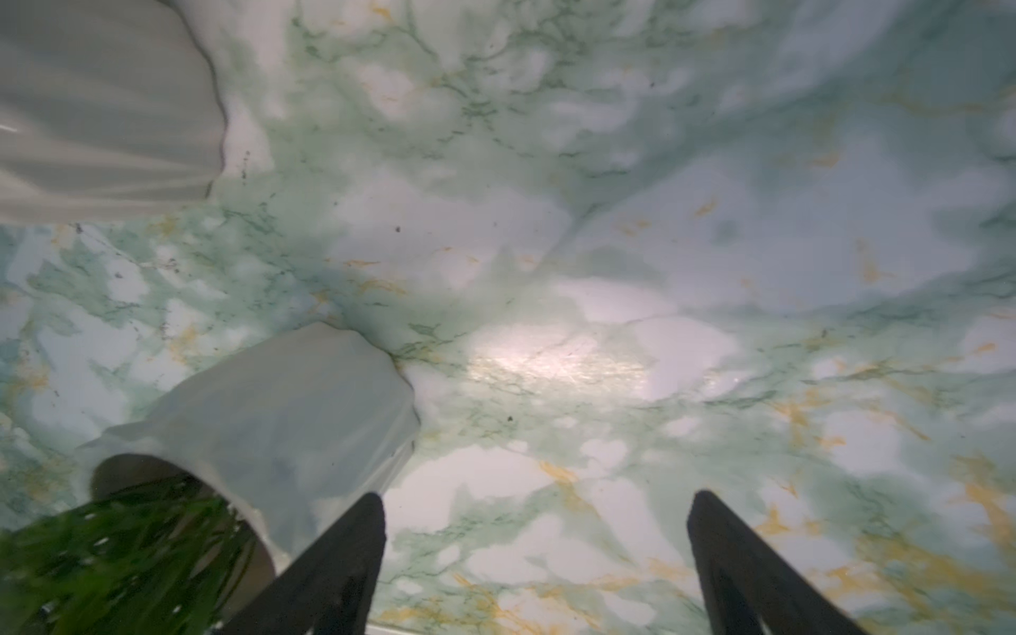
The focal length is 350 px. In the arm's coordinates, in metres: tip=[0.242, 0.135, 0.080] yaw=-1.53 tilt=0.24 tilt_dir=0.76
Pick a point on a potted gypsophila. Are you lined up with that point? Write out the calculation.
Potted gypsophila: at (283, 433)
Spot straight below the gripper: (555, 380)
Gap right in the picture ~ -0.093 m
Gap up in the picture ~ 0.001 m
Picture right, in the arm's axes = (cos(yaw), sin(yaw)) = (cos(-1.53), sin(-1.53)) = (0.041, -0.999)
Picture up, in the arm's axes = (-sin(yaw), cos(yaw)) = (0.999, 0.041)
Move = gap right * picture right + gap up * picture up = -0.093 * (0.041, -0.999) + 0.001 * (0.999, 0.041) = (-0.003, 0.093) m
Goal = tip + move = (0.242, 0.135) + (-0.003, 0.093) = (0.239, 0.228) m
Length of the move = sqrt((-0.003)**2 + 0.093**2) = 0.093 m
Lined up (within 0.02 m)? 0.093 >= 0.02, so no
